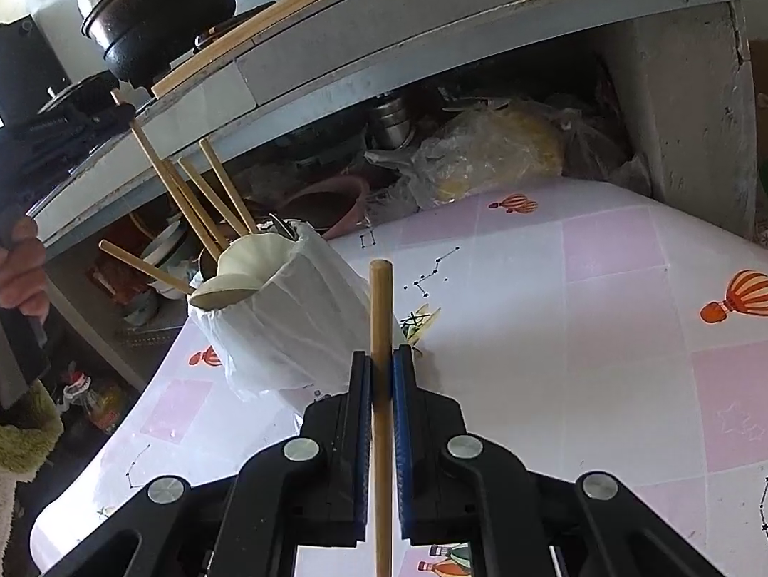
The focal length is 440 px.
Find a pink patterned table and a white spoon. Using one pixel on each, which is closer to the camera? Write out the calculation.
Pink patterned table: at (596, 327), depth ~ 32.3 cm
White spoon: at (234, 267), depth ~ 27.4 cm
Depths: 27.4 < 32.3
Closer to the camera: white spoon
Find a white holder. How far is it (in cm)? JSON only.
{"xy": [286, 300], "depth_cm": 27.4}
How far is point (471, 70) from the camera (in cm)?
79.5
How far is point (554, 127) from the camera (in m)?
0.573
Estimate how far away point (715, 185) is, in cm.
38.9
